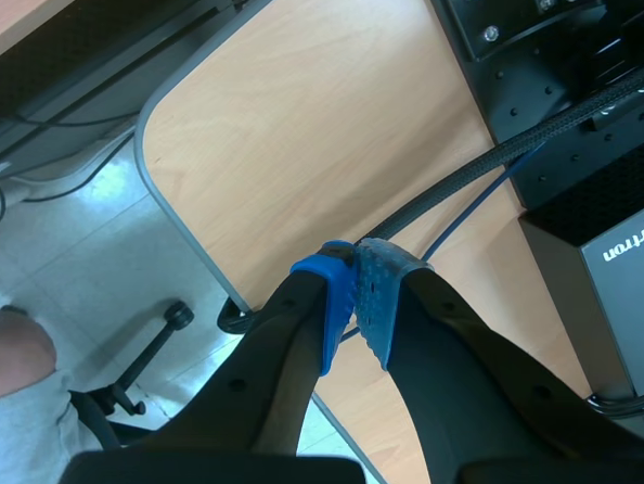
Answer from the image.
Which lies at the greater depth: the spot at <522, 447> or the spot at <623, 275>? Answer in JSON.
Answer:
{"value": "spot at <623, 275>"}
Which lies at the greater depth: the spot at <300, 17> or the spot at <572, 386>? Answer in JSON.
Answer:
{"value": "spot at <572, 386>"}
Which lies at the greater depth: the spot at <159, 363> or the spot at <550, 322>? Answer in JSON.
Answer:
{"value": "spot at <159, 363>"}
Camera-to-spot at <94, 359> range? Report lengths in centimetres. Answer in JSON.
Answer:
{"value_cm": 116.3}
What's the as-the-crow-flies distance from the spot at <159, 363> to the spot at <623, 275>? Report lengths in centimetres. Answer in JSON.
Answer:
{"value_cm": 116.2}
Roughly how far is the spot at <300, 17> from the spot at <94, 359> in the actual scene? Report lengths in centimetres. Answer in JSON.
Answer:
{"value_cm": 117.0}
